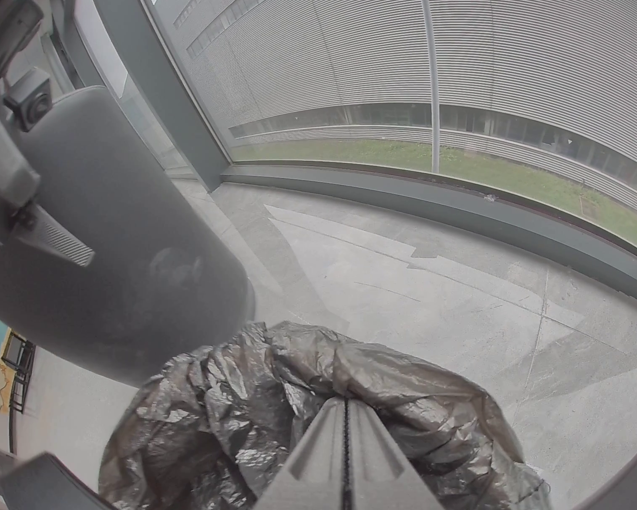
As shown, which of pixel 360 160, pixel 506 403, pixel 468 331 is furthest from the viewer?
pixel 360 160

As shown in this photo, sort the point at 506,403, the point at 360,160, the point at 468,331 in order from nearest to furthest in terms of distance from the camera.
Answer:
the point at 506,403 → the point at 468,331 → the point at 360,160

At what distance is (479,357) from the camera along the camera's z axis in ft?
0.735

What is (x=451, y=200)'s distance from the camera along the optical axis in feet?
1.199

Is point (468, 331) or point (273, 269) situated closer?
point (468, 331)

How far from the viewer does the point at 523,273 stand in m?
0.266

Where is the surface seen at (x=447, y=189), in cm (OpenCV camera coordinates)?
(25.4, -13.8, 38.7)

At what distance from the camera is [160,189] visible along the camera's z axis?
24.7 cm

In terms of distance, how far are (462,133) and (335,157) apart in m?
0.336

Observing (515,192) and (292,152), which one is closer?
(515,192)

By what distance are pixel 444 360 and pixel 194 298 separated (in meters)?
0.347

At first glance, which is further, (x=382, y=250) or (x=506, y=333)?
(x=382, y=250)

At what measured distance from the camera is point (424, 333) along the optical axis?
0.277 m

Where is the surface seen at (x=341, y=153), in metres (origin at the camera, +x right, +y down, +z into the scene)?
(0.058, -0.273, 0.566)

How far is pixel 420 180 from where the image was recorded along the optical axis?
432mm

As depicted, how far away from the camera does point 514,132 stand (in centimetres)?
26.4

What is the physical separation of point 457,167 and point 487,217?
0.136 metres

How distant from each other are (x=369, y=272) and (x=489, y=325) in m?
0.214

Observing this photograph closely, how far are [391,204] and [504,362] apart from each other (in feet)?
1.193

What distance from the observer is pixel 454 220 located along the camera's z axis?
368mm

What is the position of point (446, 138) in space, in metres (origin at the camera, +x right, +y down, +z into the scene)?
(0.244, -0.239, 0.364)

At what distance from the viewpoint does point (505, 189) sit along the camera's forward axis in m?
0.334

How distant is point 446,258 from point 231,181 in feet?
2.880
